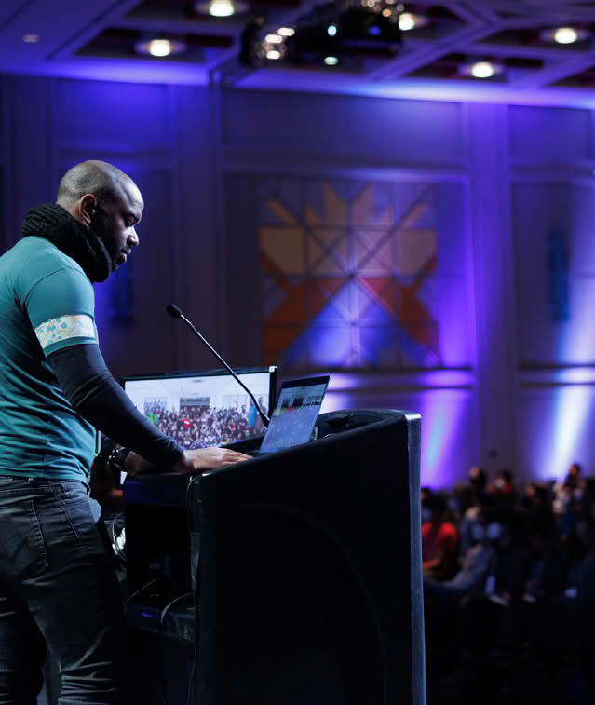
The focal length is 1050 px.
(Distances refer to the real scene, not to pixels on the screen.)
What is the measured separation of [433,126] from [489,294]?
6.35 feet

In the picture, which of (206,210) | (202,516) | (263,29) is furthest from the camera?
(206,210)

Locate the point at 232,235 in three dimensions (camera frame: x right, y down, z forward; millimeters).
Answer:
(-652, -1173, 10453)

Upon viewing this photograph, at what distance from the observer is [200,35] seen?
9.42m

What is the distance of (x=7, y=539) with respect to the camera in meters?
1.81

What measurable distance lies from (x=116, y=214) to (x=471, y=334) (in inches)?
377

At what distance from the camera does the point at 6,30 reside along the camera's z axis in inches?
333

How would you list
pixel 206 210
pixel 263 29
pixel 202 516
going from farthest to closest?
pixel 206 210 > pixel 263 29 > pixel 202 516

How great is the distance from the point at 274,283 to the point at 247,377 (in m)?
8.30

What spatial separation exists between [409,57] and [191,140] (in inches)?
89.4

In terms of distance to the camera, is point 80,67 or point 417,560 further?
point 80,67

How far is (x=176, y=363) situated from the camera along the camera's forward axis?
10.1m

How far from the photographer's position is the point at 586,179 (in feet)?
39.4

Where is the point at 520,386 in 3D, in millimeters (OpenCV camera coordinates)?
(2438, 377, 11453)

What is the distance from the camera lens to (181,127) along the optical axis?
33.9 feet

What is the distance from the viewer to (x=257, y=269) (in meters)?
10.6

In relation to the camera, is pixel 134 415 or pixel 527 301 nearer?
pixel 134 415

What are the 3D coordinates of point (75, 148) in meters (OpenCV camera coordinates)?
(-2.11, -1.94, 9.95)

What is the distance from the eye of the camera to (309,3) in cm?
866

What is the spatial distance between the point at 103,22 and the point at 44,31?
49 cm

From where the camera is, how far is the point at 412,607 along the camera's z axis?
1878 mm

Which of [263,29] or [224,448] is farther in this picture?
[263,29]

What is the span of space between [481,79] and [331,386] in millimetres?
3473
